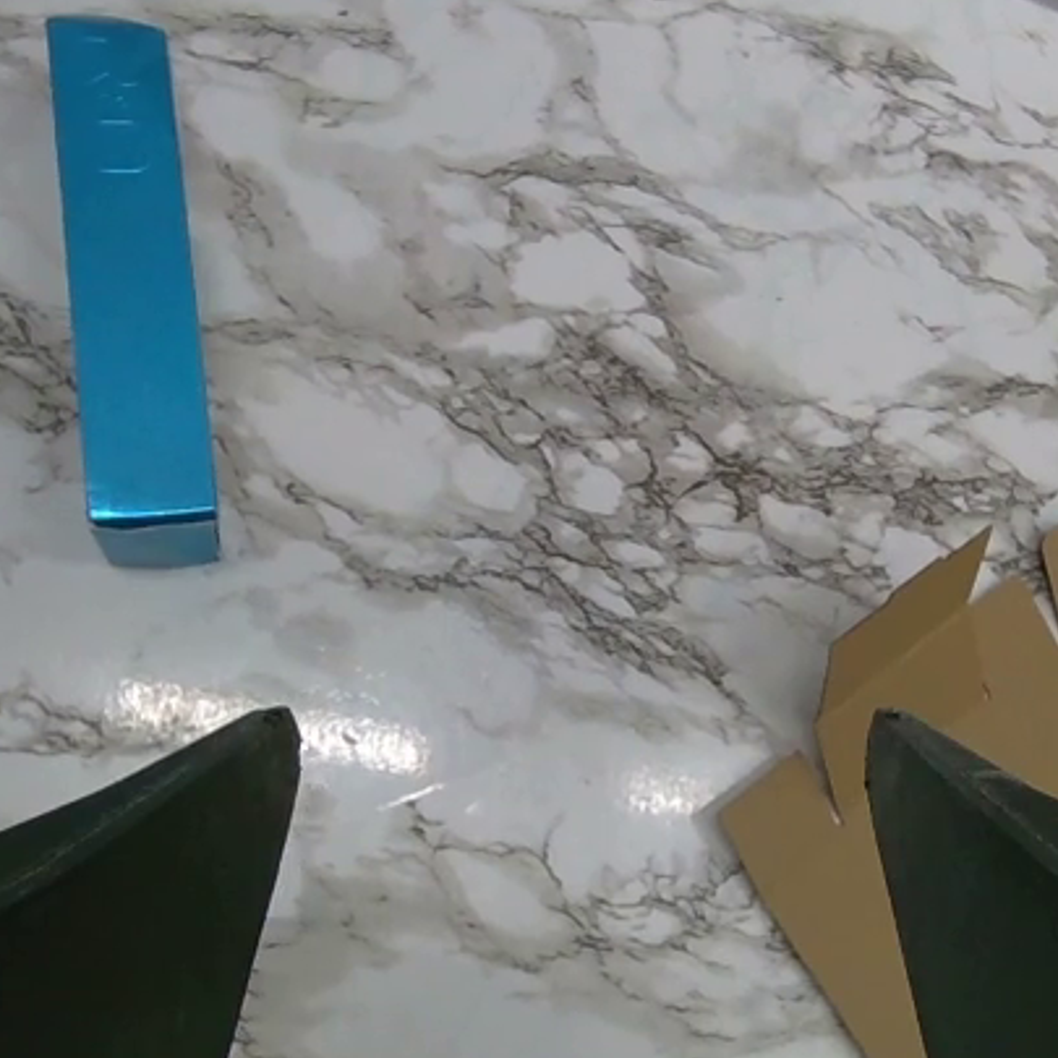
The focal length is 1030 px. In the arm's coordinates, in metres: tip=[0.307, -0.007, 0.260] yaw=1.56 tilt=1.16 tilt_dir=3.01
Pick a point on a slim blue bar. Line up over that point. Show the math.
Slim blue bar: at (131, 280)
Spot straight below the gripper: (425, 827)
Offset right in the picture ≈ -0.113 m
Offset up in the picture ≈ 0.176 m
Picture right, in the arm's axes = (cos(yaw), sin(yaw)) = (cos(1.56), sin(1.56)) = (0.011, 1.000)
Picture up, in the arm's axes = (-sin(yaw), cos(yaw)) = (-1.000, 0.011)
Move = offset right × picture right + offset up × picture up = -0.113 × (0.011, 1.000) + 0.176 × (-1.000, 0.011) = (-0.177, -0.111) m
Goal = tip + move = (0.307, -0.007) + (-0.177, -0.111) = (0.130, -0.118) m
Distance to move = √((-0.177)² + (-0.111)²) = 0.209 m
Lined up before the move (within 0.02 m)? 0.209 ≥ 0.02, so no
